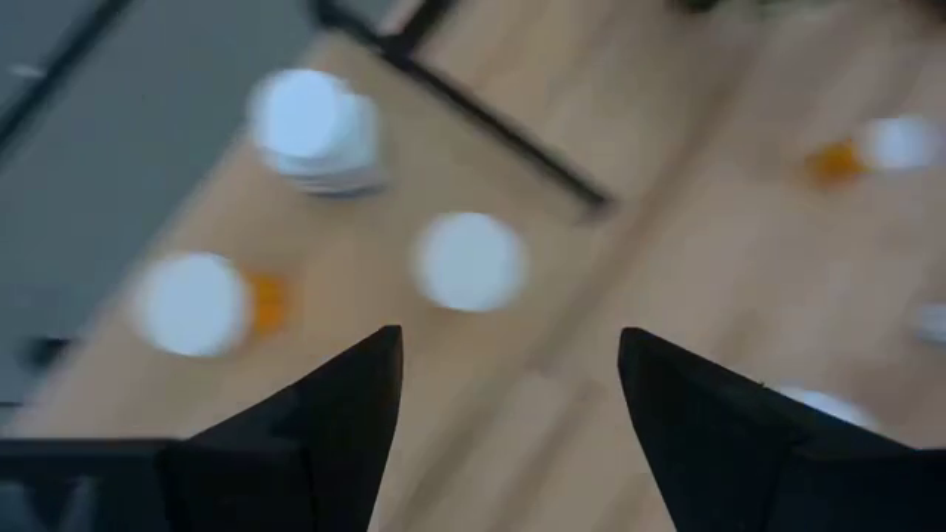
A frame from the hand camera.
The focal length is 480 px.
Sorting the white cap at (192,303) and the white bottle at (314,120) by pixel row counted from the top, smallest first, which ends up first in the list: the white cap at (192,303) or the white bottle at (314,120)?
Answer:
the white bottle
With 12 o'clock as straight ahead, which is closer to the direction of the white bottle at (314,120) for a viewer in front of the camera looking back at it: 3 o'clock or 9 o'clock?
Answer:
3 o'clock
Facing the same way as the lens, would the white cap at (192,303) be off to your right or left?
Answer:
left
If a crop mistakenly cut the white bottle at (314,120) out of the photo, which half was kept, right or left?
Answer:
right
